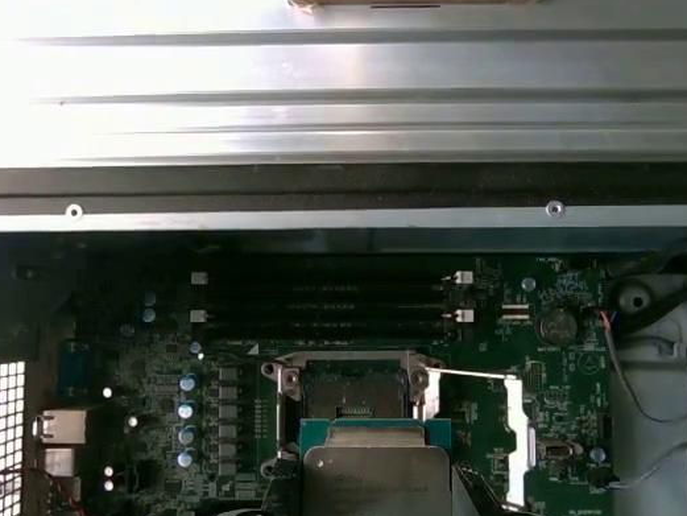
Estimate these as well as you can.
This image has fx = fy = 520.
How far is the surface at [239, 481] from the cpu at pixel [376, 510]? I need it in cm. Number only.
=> 16
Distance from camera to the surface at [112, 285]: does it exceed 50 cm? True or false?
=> false
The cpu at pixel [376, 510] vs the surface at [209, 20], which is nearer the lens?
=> cpu at pixel [376, 510]
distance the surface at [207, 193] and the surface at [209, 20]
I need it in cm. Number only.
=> 23
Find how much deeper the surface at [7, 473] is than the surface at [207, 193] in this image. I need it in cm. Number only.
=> 9
